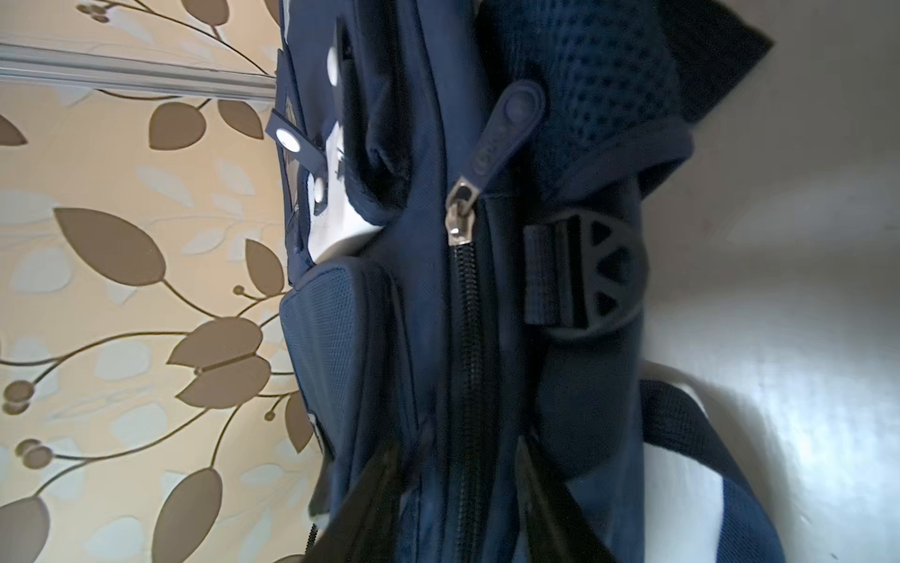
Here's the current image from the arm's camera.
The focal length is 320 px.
(1) Tell the distance of the fingers tips to the backpack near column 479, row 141. Use millimeters. Use a full sentence.
Solution: The separation between the fingertips and the backpack measures 87 millimeters.
